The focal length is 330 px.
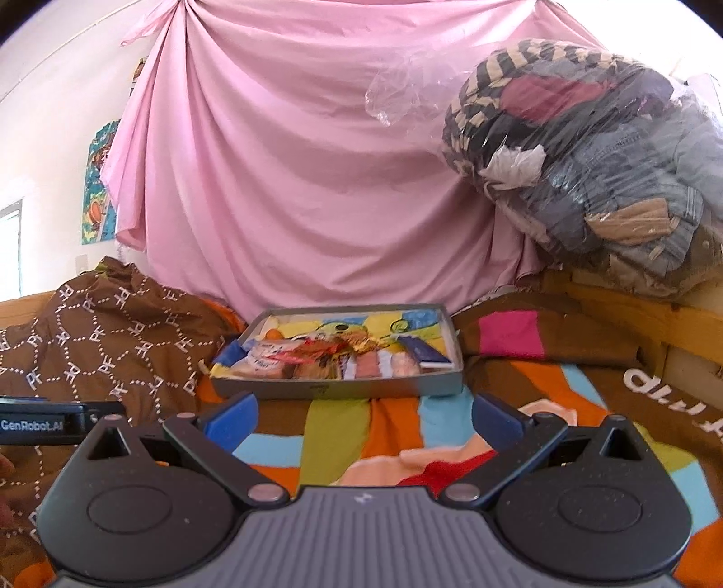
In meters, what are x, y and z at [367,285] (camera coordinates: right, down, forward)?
(0.004, -0.056, 0.657)

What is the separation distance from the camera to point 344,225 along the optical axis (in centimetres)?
65.4

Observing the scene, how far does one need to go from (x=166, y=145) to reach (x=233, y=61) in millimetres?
268

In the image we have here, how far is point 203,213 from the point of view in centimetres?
62.8

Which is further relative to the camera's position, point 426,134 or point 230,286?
point 230,286

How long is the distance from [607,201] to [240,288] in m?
0.662

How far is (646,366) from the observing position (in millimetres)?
324

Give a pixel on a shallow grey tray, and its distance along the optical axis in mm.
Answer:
[335,388], 420 mm

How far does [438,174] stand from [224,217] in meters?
0.464

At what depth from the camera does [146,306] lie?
47.4 cm

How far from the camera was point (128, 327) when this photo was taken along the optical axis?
0.479 metres

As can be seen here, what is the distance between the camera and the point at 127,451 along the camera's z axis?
0.198ft

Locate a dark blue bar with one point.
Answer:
[425,351]

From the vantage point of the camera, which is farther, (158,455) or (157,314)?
(157,314)

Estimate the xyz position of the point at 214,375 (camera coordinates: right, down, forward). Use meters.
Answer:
(-0.219, 0.090, 0.449)

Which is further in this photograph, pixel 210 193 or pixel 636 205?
pixel 210 193

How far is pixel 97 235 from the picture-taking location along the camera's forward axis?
0.734 meters

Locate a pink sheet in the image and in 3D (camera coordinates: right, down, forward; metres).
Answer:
[307,181], at (-0.120, -0.277, 0.660)

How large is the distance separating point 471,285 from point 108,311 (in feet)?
2.237

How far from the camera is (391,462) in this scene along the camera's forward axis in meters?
0.340
